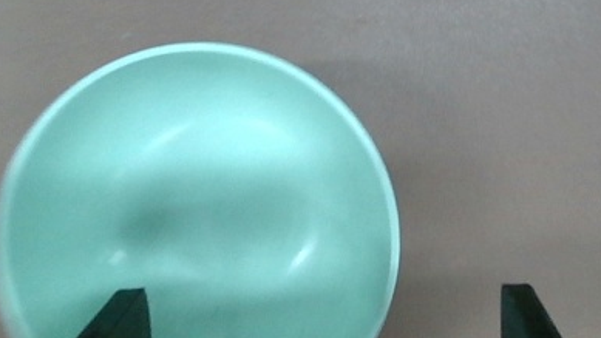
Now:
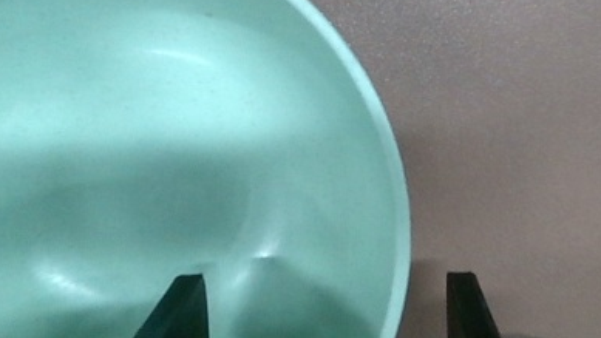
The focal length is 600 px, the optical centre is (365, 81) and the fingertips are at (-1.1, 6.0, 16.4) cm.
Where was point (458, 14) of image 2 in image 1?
[438, 87]
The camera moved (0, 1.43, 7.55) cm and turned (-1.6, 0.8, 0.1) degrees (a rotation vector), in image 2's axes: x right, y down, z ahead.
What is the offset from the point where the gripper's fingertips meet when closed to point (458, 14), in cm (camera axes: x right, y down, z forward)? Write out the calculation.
Same point in image 1: (438, 87)
Lens distortion: small
With the camera's turn undone = (438, 87) rotated by (1.6, -0.8, -0.1) degrees = (430, 70)
Shift in y = 70 - 14 = 56 px
Pixels from centre = 70 - 81 = -11 px
Depth = (focal length · move down - pixels from centre · move ahead) / shift = (600 · 1.43 - (-11) · 7.55) / 56 = (858 - (-83.05)) / 56 = 941.05 / 56 = 16.8 cm
Right of the camera = (x - centre x) · depth / focal length = (458 - 365) · 16.8 / 600 = 2.6 cm
Down from the camera = (y - centre y) · depth / focal length = (14 - 81) · 16.8 / 600 = -1.9 cm
From the fingertips = (right, down, depth) - fingertips = (2.6, -1.9, 16.8) - (-1.1, 6.0, 16.4) = (3.7, -7.9, 0.4) cm
Between the fingers? no
